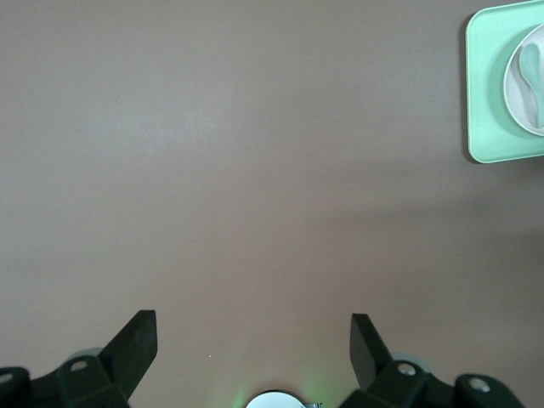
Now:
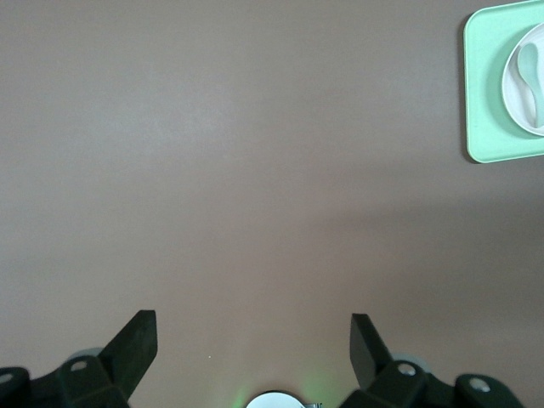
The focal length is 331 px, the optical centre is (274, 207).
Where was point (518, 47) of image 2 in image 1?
[520, 47]
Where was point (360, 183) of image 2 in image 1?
[361, 183]
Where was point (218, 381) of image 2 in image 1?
[218, 380]
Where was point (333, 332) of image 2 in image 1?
[334, 332]
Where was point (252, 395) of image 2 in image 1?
[253, 395]
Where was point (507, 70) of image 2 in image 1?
[508, 70]
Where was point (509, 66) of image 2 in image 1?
[511, 67]
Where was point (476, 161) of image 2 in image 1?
[477, 162]
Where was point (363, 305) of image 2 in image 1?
[363, 305]
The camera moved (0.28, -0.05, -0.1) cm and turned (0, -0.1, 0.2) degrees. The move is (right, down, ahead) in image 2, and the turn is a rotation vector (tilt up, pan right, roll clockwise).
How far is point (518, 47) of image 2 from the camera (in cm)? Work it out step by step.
Match in image 1: (520, 47)
Lens distortion: small
Without the rotation = (520, 47) rotated by (0, 0.1, -0.2) degrees = (520, 46)
Disparity in x = 520 − 518 = 2 px, too small to triangulate
Depth by eye ≈ 56.9 cm
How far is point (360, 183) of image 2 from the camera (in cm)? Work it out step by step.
Match in image 1: (361, 183)
Lens distortion: small
Without the rotation = (361, 183) rotated by (0, 0.1, -0.2) degrees = (362, 183)
Disparity in x = 362 − 360 = 2 px, too small to triangulate
Depth by eye ≈ 63.4 cm
